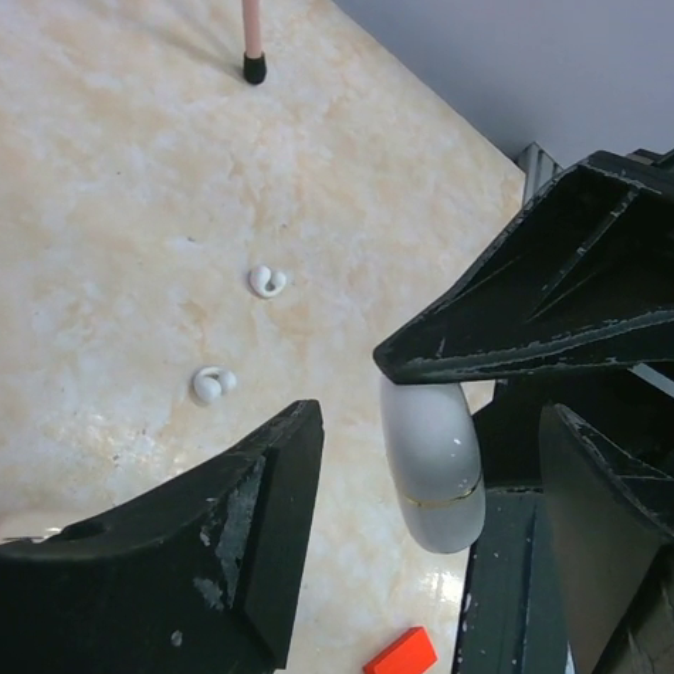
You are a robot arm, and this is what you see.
What is the forward (approach-axis) distance from the jaw tips to the glossy white earbud at (267, 280)? No need to be exact. -> 0.25 metres
How far left or right should I steer the arm to line up with the glossy white earbud at (267, 280)? No need to be exact. -> 0.12 metres to the left
